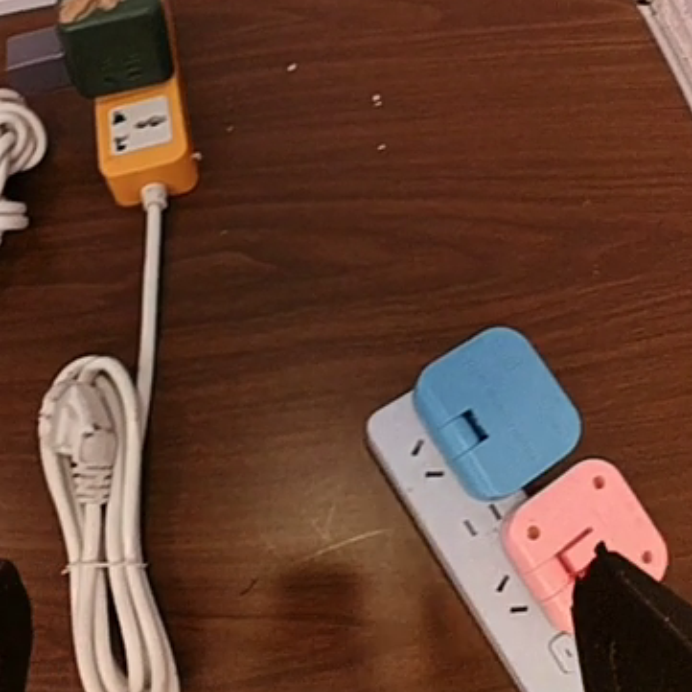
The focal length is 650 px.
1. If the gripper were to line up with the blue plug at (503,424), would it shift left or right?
right
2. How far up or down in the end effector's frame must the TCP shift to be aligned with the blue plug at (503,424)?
down 0.076 meters
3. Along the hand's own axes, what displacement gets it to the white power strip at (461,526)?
right 0.068 meters, down 0.115 meters, forward 0.121 meters
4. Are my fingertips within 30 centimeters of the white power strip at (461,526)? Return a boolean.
true
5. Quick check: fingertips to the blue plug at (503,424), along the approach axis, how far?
0.141 meters
